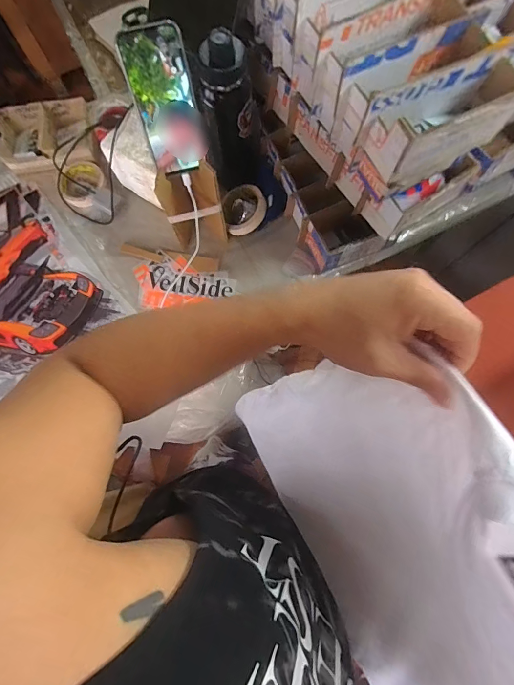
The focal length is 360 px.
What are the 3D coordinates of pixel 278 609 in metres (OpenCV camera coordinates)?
(0.014, 0.173, 0.233)

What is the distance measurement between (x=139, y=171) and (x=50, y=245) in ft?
0.814

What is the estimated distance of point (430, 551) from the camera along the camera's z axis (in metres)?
0.293

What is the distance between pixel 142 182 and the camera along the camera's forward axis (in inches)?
27.00

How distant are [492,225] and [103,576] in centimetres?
100.7

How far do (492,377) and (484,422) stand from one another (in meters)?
0.349

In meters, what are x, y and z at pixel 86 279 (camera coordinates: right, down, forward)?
(-0.334, -0.124, 0.703)

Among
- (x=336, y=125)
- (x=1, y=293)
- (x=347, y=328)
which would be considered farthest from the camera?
(x=1, y=293)

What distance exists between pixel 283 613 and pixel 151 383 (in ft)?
0.593

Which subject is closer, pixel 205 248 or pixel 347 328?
pixel 347 328

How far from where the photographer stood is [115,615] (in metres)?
0.153

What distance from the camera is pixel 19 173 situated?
75.6cm

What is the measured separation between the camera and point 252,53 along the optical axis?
0.639 m

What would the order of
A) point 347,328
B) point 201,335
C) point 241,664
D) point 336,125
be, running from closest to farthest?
point 241,664
point 347,328
point 201,335
point 336,125

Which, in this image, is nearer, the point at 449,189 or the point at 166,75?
the point at 166,75

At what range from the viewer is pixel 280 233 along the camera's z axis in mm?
720

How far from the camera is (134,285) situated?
701 millimetres

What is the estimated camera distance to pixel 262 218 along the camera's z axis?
688 mm

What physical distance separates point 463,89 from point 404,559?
52.1cm

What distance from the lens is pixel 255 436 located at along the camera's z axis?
0.501m

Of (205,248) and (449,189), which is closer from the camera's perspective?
(449,189)

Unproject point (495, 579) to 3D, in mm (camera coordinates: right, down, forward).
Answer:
(172, 171, 260)

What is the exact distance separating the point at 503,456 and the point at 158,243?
653 millimetres
